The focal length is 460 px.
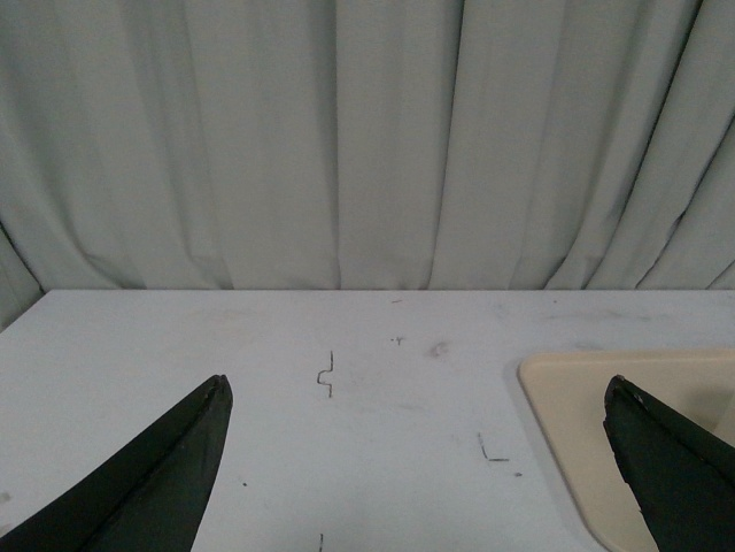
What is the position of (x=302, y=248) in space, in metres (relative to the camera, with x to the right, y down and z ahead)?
(-0.081, -0.043, 0.579)

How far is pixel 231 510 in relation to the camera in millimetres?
350

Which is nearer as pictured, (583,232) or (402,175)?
(402,175)

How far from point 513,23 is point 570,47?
7.1cm

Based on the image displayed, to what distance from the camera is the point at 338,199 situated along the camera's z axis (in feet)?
1.754

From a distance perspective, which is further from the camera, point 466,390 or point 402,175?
point 402,175

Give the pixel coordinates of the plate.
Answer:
(569, 403)

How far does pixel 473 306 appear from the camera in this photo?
1.967 feet

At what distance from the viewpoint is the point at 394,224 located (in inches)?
21.96

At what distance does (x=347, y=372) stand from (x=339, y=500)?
152 mm

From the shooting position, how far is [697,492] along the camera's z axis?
76 mm

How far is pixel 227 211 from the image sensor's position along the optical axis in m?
0.538

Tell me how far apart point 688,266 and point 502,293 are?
24.6 cm

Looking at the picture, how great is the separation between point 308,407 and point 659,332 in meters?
0.430

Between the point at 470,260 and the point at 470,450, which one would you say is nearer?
the point at 470,450

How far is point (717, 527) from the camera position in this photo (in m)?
0.072

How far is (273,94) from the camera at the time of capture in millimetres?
466

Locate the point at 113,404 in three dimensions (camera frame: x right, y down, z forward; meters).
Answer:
(-0.250, 0.119, 0.448)
